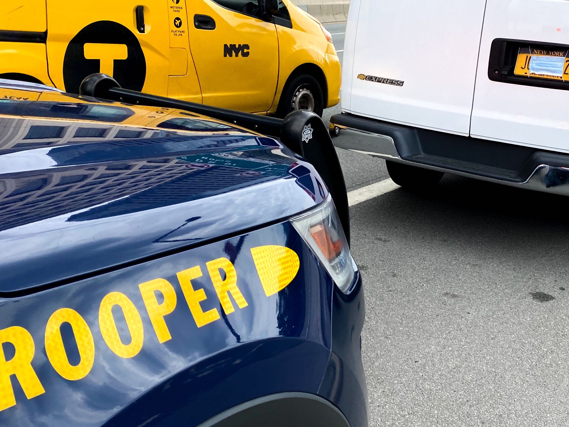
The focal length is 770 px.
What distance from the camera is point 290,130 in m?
2.17

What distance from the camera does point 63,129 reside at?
181 centimetres

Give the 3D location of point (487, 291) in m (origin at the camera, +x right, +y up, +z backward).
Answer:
(1.12, -0.43, -4.17)

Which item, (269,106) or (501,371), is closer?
(501,371)

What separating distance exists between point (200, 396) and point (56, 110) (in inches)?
43.2

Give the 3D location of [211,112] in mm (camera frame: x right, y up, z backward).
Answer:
(-246, 344, -2631)

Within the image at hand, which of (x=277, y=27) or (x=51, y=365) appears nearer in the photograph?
(x=51, y=365)

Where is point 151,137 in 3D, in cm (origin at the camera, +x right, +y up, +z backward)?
(-30, 18, -180)

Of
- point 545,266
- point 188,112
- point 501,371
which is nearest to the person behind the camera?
point 188,112

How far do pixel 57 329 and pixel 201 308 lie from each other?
24 cm

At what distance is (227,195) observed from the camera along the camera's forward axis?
1455 millimetres

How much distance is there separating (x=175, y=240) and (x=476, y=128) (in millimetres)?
3505

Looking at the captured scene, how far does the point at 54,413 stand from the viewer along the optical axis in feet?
3.65

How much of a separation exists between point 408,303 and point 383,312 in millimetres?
191

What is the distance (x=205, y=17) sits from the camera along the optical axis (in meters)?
6.69

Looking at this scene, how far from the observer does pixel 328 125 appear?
7.06 metres

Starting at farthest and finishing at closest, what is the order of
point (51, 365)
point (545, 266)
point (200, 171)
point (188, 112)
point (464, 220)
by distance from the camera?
point (464, 220) > point (545, 266) > point (188, 112) > point (200, 171) > point (51, 365)

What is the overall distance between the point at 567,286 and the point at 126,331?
3589 millimetres

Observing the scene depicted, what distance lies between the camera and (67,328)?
1151 mm

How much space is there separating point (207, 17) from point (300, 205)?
17.9ft

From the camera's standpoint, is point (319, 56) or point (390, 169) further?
point (319, 56)

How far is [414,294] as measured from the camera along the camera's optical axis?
4.14m

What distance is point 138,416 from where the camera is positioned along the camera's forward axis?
1179 mm
